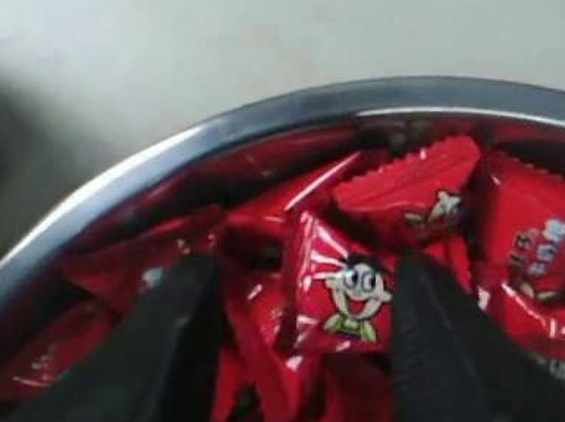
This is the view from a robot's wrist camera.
(1) Lateral shift needed to align the end effector with the cartoon-faced candy @ x=352, y=289? Reply in plain English.
Solution: 9 mm to the right, roughly.
(2) Would moving the gripper 30 mm in its pointing direction leave it still before the cartoon-faced candy @ x=352, y=289?
Solution: no
